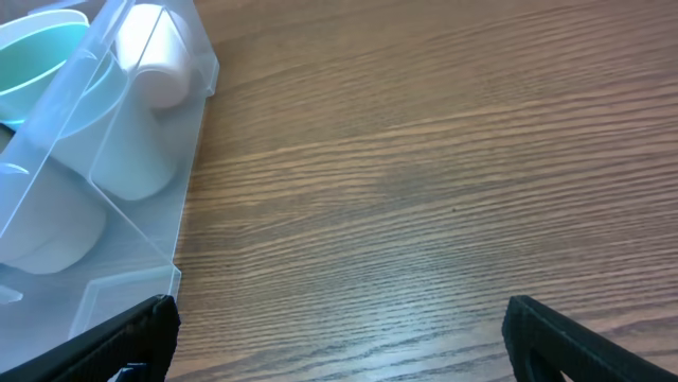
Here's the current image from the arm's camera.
Question: sideways offset the container seen at <97, 153> vs gripper
(Unit: cm)
Answer: left by 13.4 cm

Question: Up or down from the gripper's aim in the wrist cam: how far to the container seen at <97, 153>, in cm?
Answer: up by 1.0 cm

Question: how much to move the arm left or right and up or down so it lines up with the teal cup seen at <34, 57>
(Unit: cm)
Answer: left by 31.8 cm, then up by 4.9 cm

Question: How far must the end effector move forward until its tips are level with the teal cup seen at <34, 57>, in cm?
Answer: approximately 30.7 cm

Question: How far is the container seen at <97, 153> beyond where the jaws currently end, along the gripper axis, in cm?
Answer: approximately 10.9 cm

